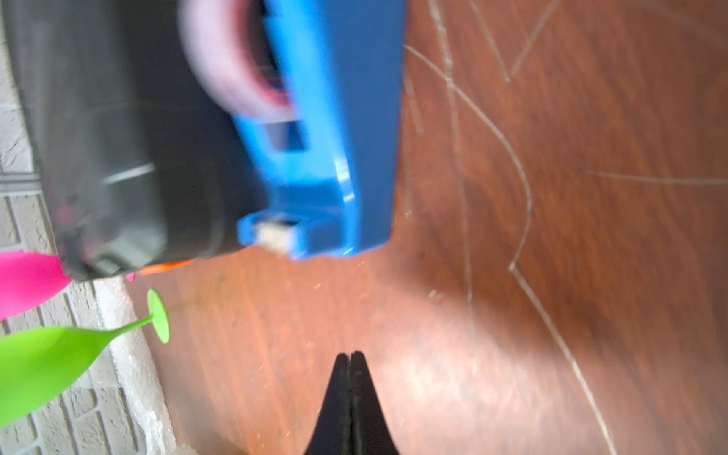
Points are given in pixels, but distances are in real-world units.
A straight line from the spot at 367,139 to the spot at 443,159 would be 30 millimeters long.
The camera is separated from the spot at 414,333 by 117 millimeters.
The camera is separated from the spot at 70,116 by 101 millimeters.
The 3D distance between the spot at 126,96 and the spot at 70,116 comes to 34 millimeters.
As for the spot at 126,96 and the spot at 124,429, the farther away is the spot at 124,429.
